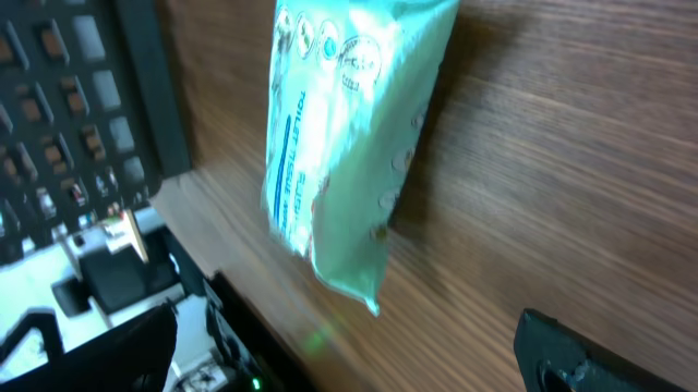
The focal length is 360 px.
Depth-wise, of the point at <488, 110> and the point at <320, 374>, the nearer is the point at <488, 110>.
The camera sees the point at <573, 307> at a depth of 11.3 cm.
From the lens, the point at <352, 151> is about 11.1 cm away.
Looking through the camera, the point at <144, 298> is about 234.0 cm away.
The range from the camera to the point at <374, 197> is 13.5 cm.
